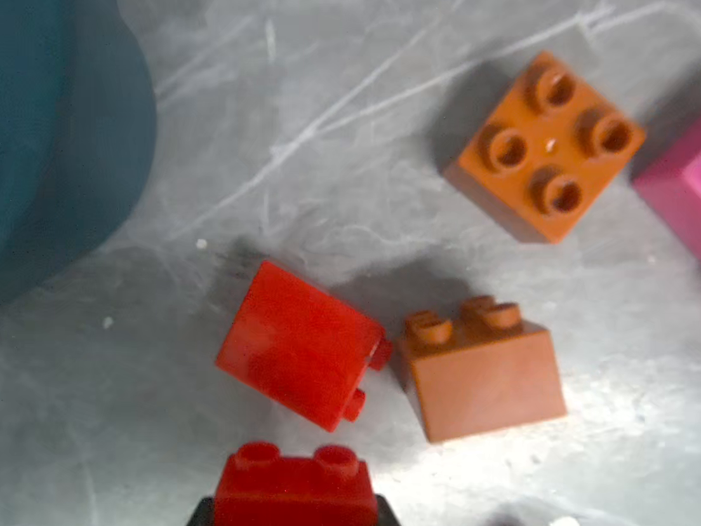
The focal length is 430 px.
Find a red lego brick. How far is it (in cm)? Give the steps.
Pixel: (300, 347)
Edges: (238, 312), (360, 380)
Size in pixels = √((360 - 238)² + (380 - 312)²) = 140 px
Real size ≈ 3.7 cm
Distance = focal length · real size / size in pixels = 430 · 3.7 / 140 = 11.4 cm
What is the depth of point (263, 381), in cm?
11.7
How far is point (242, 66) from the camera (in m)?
0.13
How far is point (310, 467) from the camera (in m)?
0.08
